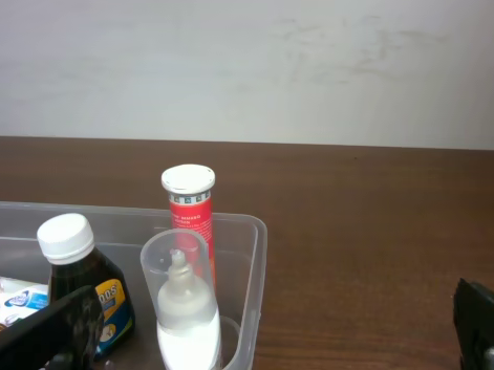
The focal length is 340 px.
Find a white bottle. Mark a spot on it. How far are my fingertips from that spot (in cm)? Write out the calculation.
Where the fingertips would meet: at (263, 305), depth ≈ 9.5 cm
White bottle: at (189, 323), depth ≈ 16.1 cm
Forward = object depth - fingertip depth = 16.1 - 9.5 = 6.6 cm
Right of the fingertips ≈ -3.5 cm
Down from the fingertips ≈ 3.3 cm
Distance = √(forward² + right² + down²) = √(6.6² + (-3.5)² + 3.3²) = 8.2 cm
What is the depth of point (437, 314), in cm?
29.6
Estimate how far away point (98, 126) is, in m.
0.64
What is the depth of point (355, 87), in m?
0.56
